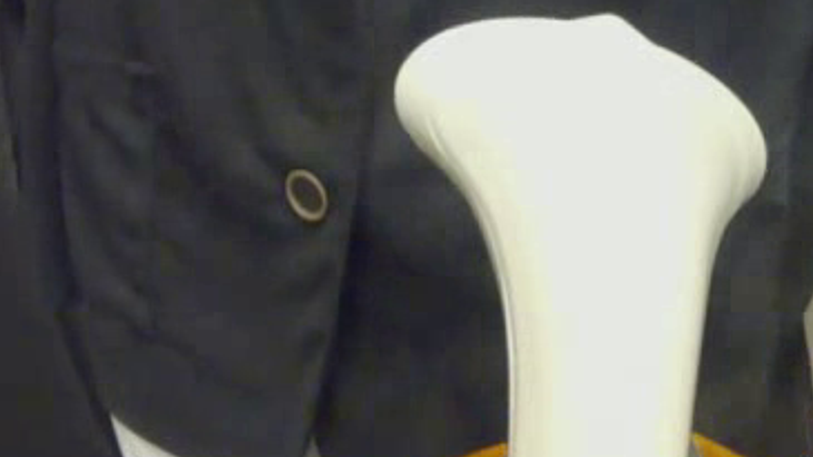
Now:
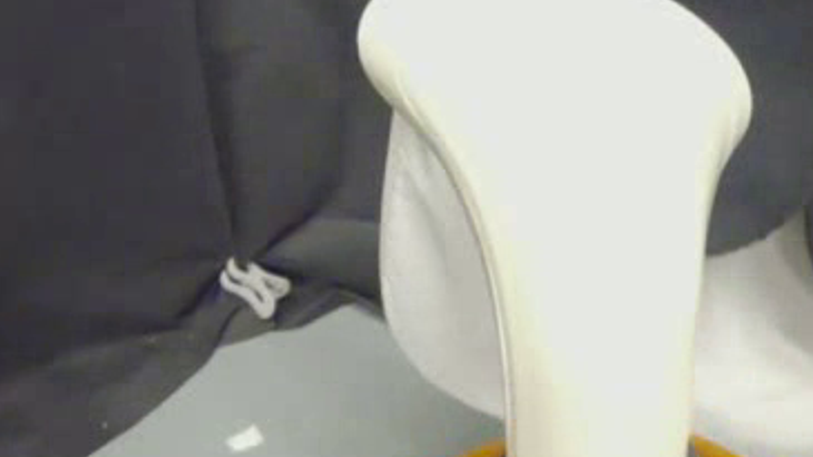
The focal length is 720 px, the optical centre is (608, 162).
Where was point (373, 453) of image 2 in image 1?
out of view
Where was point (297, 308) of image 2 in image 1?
out of view
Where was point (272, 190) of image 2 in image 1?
hidden
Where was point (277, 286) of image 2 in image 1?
out of view
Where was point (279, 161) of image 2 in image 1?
hidden
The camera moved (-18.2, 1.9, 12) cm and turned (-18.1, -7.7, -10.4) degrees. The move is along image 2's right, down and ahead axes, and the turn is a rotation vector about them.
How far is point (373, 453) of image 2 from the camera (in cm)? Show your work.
Match in image 1: out of view, so can't triangulate
Depth by eye: about 109.3 cm
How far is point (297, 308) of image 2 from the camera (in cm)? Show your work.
Match in image 1: out of view, so can't triangulate
Depth by eye: about 127.1 cm
